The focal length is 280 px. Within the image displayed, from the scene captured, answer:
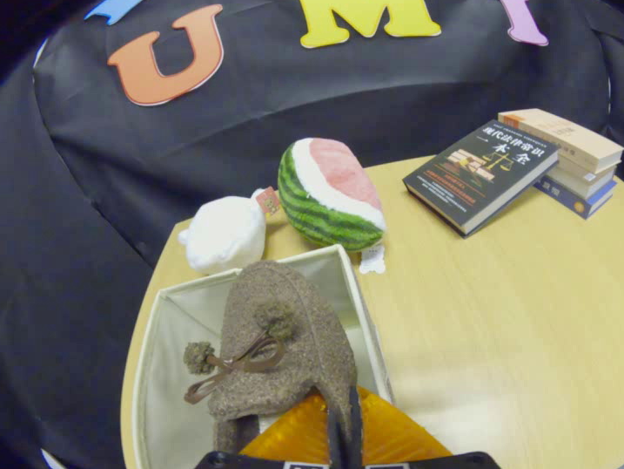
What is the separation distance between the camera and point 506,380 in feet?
0.680

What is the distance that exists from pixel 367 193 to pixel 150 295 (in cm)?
50.8

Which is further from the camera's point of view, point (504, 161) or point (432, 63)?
point (432, 63)

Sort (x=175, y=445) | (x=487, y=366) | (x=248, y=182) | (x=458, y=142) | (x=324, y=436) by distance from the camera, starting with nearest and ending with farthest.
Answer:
(x=324, y=436), (x=175, y=445), (x=487, y=366), (x=458, y=142), (x=248, y=182)

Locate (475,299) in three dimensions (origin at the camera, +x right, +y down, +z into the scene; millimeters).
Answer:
(209, 92, 307)

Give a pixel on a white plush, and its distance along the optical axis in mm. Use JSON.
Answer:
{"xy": [224, 233], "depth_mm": 420}

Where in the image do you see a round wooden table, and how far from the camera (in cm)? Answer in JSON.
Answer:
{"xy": [557, 313], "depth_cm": 24.1}

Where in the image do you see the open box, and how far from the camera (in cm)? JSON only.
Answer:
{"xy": [161, 366], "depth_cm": 20.8}

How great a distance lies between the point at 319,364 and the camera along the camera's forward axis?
12.0cm

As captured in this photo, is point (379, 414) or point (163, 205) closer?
point (379, 414)

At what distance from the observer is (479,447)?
0.517ft

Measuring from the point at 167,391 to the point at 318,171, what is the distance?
37.1 centimetres

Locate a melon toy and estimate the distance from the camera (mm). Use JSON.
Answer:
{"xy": [329, 194], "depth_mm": 381}

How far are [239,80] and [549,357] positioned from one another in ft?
2.712

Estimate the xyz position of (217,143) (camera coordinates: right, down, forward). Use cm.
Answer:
(-25.1, -27.3, 66.3)

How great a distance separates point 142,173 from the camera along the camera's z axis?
2.260 ft

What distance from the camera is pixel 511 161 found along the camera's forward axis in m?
0.379

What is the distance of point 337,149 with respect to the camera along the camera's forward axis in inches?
18.77

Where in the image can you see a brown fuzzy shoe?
[283,340]

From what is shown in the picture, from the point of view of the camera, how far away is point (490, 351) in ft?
0.801

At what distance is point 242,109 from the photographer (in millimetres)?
612

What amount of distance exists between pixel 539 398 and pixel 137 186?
1014 mm
